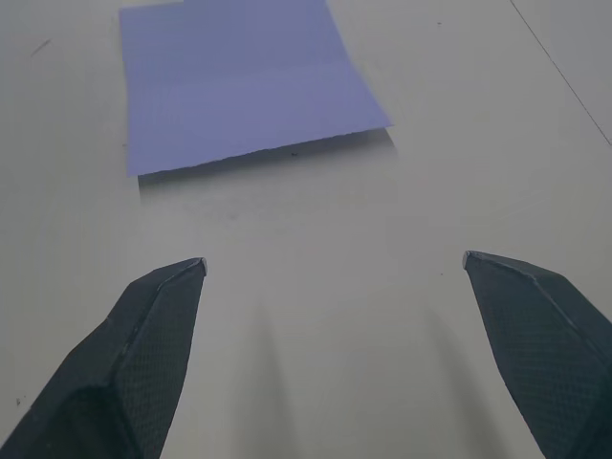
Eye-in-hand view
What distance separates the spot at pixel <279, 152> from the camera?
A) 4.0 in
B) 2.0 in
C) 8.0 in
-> C
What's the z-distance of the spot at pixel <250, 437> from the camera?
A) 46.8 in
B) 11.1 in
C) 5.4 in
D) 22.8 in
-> C
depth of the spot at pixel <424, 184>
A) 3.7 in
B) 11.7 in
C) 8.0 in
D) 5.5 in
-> C
